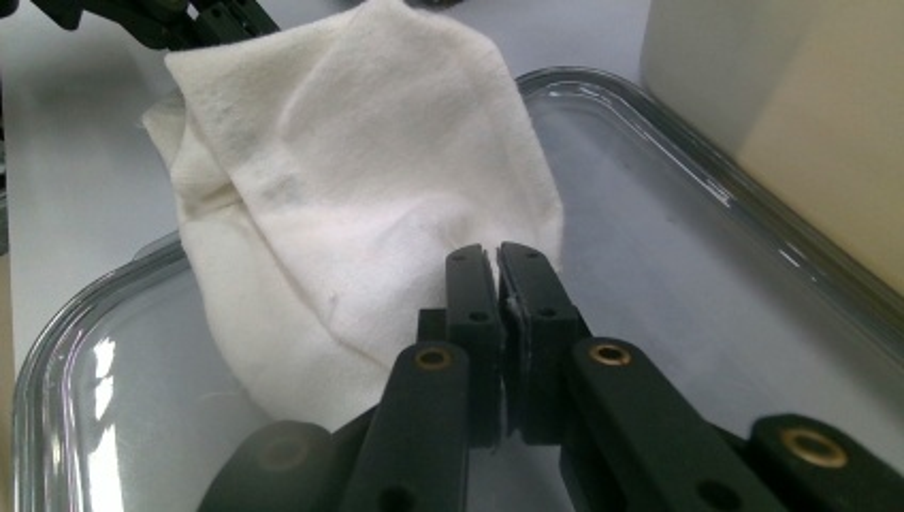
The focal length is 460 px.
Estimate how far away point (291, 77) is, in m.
0.104
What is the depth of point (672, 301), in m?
0.120
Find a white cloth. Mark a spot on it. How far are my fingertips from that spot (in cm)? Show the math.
Where the fingertips would meet: at (487, 291), depth ≈ 11.2 cm
White cloth: at (363, 182), depth ≈ 10.8 cm
Ahead = object depth - fingertip depth = 10.8 - 11.2 = -0.4 cm
Right of the fingertips ≈ -2.9 cm
Down from the fingertips ≈ -2.6 cm
Total distance = sqrt(ahead^2 + right^2 + down^2) = sqrt((-0.4)^2 + (-2.9)^2 + (-2.6)^2) = 3.9 cm
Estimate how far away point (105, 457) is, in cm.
11.4
